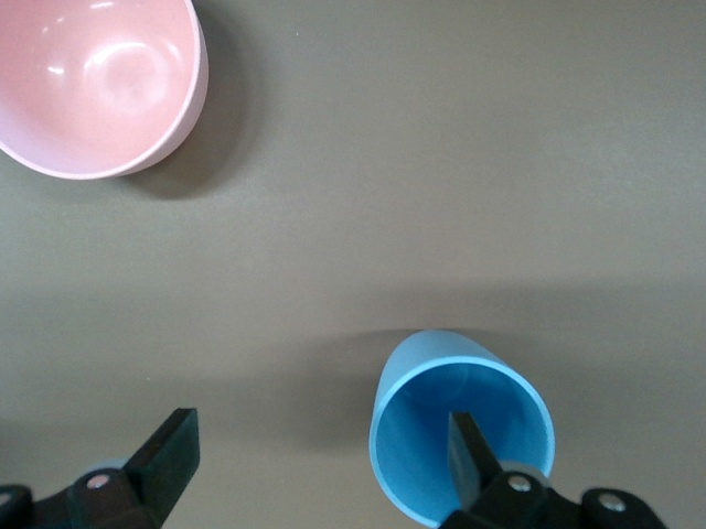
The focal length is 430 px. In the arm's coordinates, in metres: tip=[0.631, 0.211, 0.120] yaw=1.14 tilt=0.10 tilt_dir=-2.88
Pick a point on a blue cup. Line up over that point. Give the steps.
Blue cup: at (457, 385)
Going straight down, the gripper lands at: (349, 346)
Error right in the picture ≈ 0.071 m
Error up in the picture ≈ -0.025 m
Picture right, in the arm's axes = (cos(yaw), sin(yaw)) = (cos(1.14), sin(1.14)) = (0.418, 0.909)
Picture up, in the arm's axes = (-sin(yaw), cos(yaw)) = (-0.909, 0.418)
Move = error right * picture right + error up * picture up = 0.071 * (0.418, 0.909) + (-0.025) * (-0.909, 0.418) = (0.052, 0.054) m
Goal = tip + move = (0.631, 0.211) + (0.052, 0.054) = (0.683, 0.265) m
Distance to move = sqrt(0.052^2 + 0.054^2) = 0.075 m
Lined up before moving (within 0.02 m)? 0.075 >= 0.02, so no
